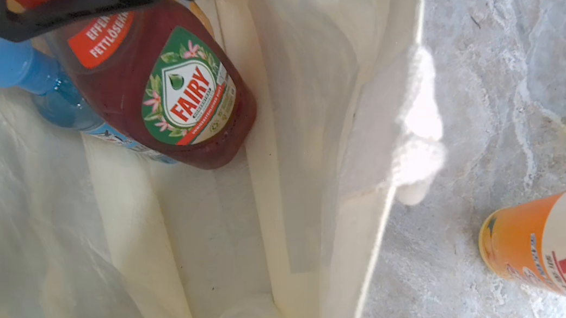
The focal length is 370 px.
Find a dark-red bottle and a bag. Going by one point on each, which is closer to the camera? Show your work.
Dark-red bottle: pixel (148, 67), depth: about 21.0 cm
Bag: pixel (177, 282), depth: about 32.8 cm
Comparison: 21.0 < 32.8
Answer: dark-red bottle
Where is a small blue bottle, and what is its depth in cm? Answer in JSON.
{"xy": [21, 67], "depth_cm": 20.6}
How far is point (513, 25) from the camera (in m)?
0.326
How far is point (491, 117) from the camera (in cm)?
31.9
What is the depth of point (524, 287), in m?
0.298
